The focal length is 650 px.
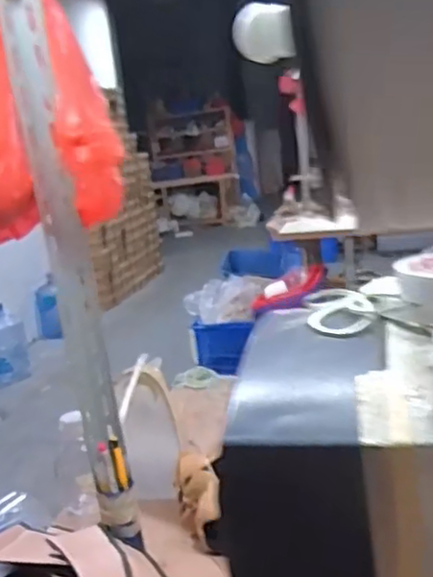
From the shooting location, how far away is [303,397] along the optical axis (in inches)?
8.55

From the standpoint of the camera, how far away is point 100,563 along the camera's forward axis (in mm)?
661

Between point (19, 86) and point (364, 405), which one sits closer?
point (364, 405)

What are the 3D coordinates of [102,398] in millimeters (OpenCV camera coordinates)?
(-129, 124, 724)

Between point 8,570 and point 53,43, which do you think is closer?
point 53,43

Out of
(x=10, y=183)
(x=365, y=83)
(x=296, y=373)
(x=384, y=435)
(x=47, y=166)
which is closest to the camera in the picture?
(x=365, y=83)

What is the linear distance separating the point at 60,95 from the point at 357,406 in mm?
491

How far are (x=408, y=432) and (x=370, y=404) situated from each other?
0.63 inches

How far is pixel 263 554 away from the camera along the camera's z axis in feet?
0.824

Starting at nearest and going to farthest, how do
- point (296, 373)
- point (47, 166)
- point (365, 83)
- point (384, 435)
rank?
point (365, 83), point (384, 435), point (296, 373), point (47, 166)

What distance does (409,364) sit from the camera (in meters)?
0.221

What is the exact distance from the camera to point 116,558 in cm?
66.7

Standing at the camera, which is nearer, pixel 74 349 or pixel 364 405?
pixel 364 405

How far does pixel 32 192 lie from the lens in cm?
64.1

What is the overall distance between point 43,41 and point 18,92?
0.183 ft

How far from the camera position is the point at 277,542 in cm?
25.2

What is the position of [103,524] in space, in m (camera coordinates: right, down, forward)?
(-0.130, 0.271, 0.730)

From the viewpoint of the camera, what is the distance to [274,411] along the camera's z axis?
0.216 meters

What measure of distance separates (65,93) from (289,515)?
1.541ft

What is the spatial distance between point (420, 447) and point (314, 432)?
0.105 feet

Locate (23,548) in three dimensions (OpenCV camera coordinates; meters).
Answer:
(-0.219, 0.295, 0.718)

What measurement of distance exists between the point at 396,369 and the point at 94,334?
540 mm

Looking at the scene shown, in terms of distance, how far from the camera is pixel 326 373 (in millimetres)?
225
